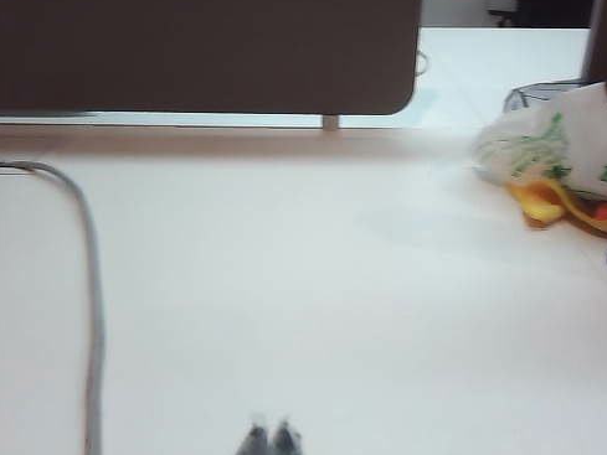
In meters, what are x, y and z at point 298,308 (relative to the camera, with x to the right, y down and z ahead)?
(-0.003, 0.056, 0.389)

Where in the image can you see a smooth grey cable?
[93,296]

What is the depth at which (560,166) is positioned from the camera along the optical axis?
48.7 centimetres

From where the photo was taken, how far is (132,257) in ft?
1.508

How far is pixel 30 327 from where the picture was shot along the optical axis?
384 mm

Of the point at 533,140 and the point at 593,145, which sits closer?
the point at 593,145

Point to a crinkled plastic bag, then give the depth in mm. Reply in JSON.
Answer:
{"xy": [549, 146], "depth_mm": 493}

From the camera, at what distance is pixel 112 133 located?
2.418ft

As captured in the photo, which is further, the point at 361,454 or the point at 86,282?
the point at 86,282

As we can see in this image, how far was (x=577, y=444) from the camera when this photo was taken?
11.05 inches

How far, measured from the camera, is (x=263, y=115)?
0.750 meters

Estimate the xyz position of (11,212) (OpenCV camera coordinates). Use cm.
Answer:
(-27.4, -1.4, 54.2)

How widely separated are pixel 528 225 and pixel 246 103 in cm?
34.4

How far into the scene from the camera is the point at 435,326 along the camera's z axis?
36.5 cm

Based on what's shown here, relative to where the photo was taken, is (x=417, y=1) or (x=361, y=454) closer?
(x=361, y=454)

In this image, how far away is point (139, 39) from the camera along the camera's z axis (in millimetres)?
620

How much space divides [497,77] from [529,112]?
1.468ft

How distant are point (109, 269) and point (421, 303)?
0.783ft

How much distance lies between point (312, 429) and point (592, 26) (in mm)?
538
